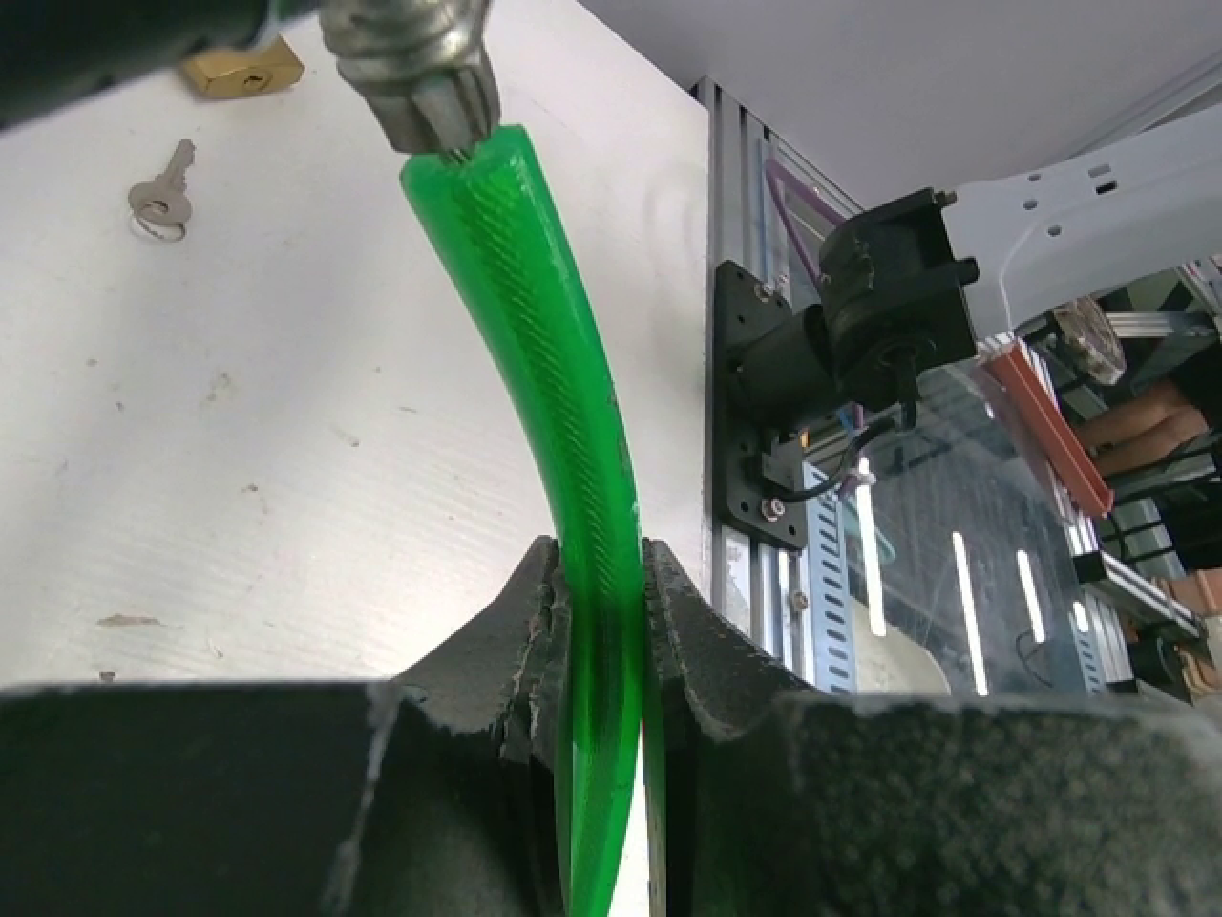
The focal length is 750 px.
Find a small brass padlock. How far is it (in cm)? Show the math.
Pixel: (222, 75)
Endpoints: (191, 83), (299, 59)
Apparent size = √((299 - 191)² + (83 - 59)²) = 111 px
True size ≈ 4.8 cm
Distance = focal length × true size / apparent size = 750 × 4.8 / 111 = 32.4 cm
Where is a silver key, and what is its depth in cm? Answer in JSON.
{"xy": [159, 201], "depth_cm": 27.4}
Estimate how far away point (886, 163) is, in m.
0.681
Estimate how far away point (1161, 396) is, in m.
2.726
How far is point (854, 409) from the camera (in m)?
0.504
